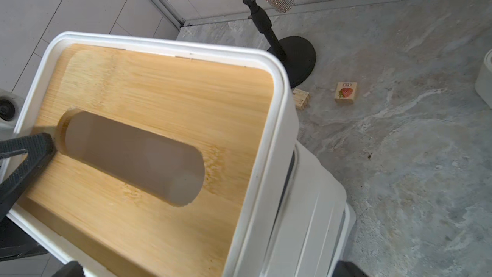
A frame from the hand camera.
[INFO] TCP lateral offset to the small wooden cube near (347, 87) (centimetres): right: 23.3
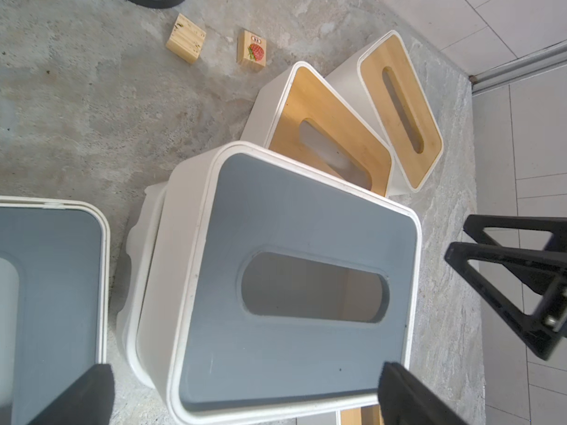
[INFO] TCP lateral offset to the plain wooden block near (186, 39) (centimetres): left: 5.9
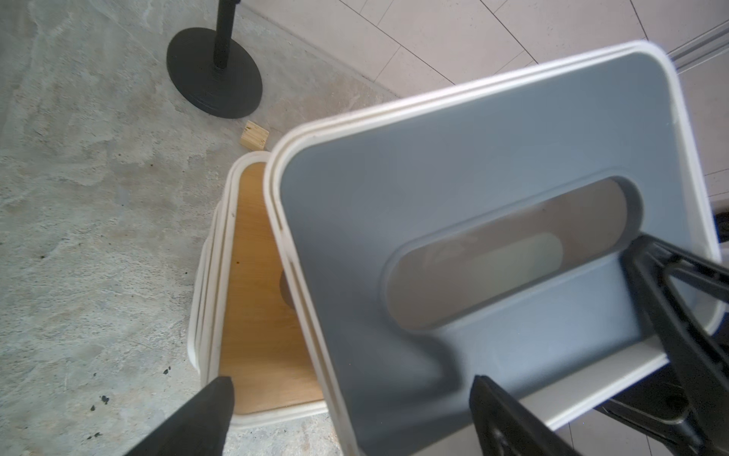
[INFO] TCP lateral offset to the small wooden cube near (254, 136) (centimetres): left: 13.2
